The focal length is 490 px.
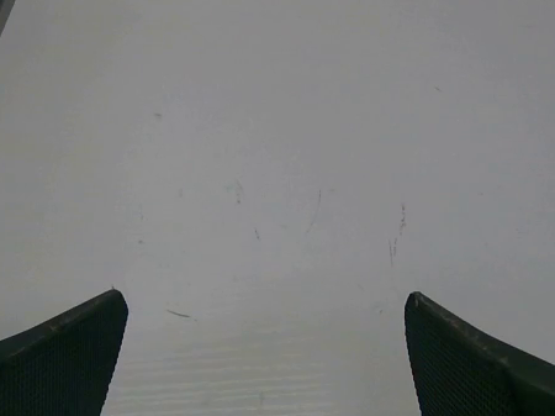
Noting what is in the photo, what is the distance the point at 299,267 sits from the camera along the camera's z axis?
0.279m

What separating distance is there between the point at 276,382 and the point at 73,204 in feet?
0.587

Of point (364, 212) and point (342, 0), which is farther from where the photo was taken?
point (342, 0)

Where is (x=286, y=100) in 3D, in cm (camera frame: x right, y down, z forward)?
(0.7, -7.9, 36.8)

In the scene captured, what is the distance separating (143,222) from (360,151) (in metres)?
0.150

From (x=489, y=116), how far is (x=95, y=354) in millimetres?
312

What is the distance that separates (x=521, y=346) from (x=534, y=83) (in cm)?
21.4

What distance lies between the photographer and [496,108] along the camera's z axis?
0.350 m

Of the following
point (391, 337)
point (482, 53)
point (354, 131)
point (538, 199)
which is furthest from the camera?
point (482, 53)

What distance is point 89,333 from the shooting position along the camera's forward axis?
12.4 centimetres

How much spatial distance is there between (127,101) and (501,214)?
0.277 meters

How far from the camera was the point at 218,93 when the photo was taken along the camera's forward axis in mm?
377

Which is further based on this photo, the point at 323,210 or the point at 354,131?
the point at 354,131

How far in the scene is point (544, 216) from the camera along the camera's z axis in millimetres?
291

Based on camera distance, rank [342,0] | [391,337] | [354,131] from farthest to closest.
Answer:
[342,0] → [354,131] → [391,337]

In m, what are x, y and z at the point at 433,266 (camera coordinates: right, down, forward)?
(0.089, 0.033, 0.274)

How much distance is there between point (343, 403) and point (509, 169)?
0.189 metres

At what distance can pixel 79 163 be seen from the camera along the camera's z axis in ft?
1.116

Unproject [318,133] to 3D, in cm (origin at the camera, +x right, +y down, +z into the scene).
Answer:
(2.9, -5.1, 34.4)

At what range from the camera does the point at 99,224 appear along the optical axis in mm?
306

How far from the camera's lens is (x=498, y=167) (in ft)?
1.037

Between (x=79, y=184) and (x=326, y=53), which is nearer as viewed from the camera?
(x=79, y=184)

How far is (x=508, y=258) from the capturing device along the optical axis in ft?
0.899
